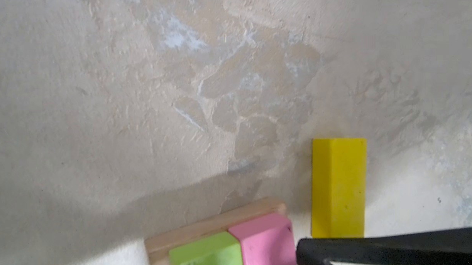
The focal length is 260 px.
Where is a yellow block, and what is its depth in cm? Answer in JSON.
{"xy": [339, 155], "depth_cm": 15.3}
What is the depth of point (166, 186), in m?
0.130
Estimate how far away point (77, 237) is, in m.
0.116
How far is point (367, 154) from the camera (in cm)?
18.4
